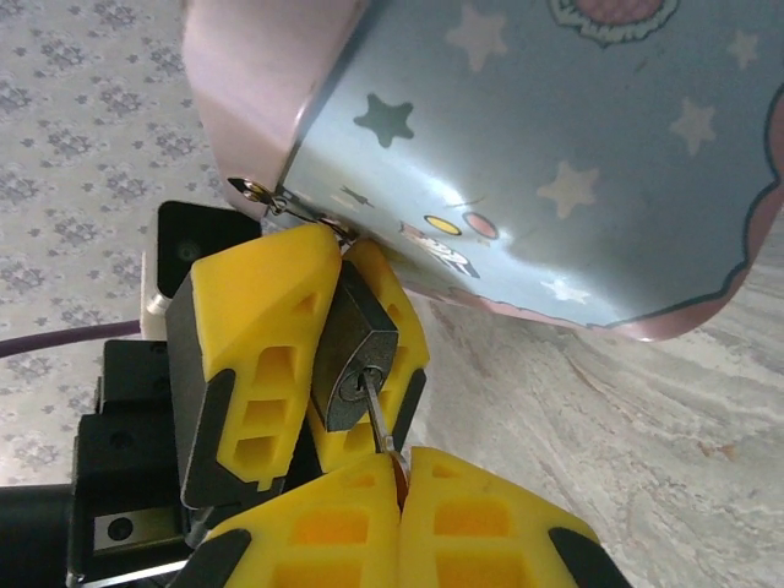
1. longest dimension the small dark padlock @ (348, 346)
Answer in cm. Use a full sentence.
The estimate for the length of the small dark padlock @ (348, 346) is 3.5cm.
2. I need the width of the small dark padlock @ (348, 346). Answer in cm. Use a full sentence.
Measured across, the small dark padlock @ (348, 346) comes to 1.8cm.
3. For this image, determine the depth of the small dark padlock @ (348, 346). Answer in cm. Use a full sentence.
The small dark padlock @ (348, 346) is at a depth of 10.6cm.
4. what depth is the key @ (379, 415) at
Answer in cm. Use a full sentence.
In this image, the depth of the key @ (379, 415) is roughly 10.4cm.
